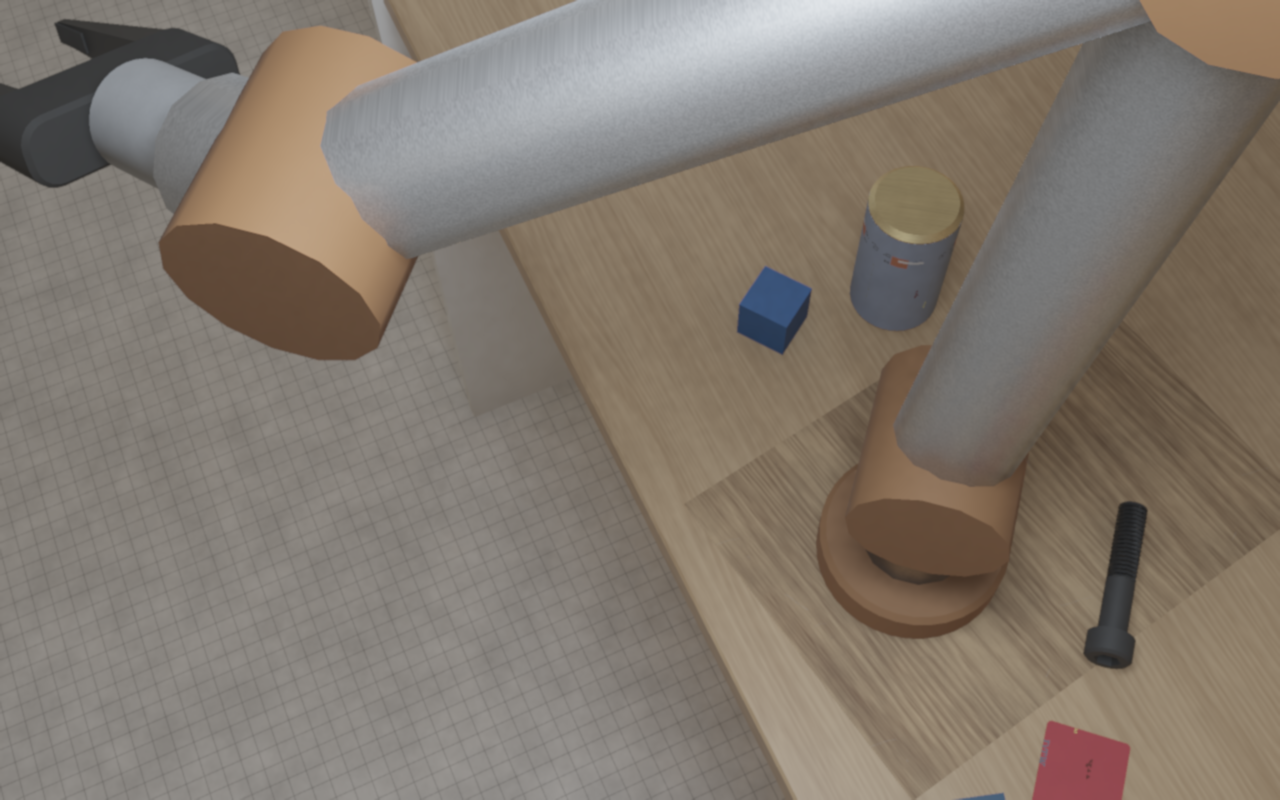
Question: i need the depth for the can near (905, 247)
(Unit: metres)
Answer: It's about 0.979m away.

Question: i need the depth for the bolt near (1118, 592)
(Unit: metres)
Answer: It's about 0.949m away.

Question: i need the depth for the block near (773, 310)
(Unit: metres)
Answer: It's about 1.042m away.

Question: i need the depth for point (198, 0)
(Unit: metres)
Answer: It's about 2.341m away.

